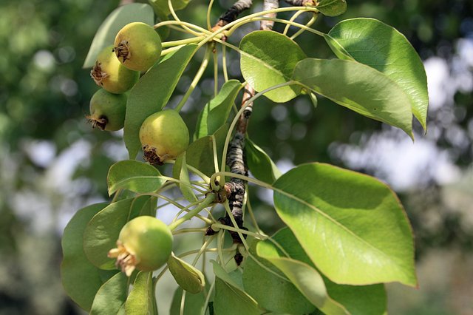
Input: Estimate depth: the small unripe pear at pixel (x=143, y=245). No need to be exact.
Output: 35 centimetres.
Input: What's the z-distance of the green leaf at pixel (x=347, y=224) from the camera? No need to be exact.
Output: 36 centimetres.
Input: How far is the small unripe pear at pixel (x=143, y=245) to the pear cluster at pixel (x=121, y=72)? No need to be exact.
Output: 13 centimetres.
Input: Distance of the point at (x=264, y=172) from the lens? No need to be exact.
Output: 50 centimetres.
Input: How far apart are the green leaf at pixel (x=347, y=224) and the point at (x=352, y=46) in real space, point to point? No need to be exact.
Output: 12 centimetres.
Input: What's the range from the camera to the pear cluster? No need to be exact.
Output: 45 centimetres.
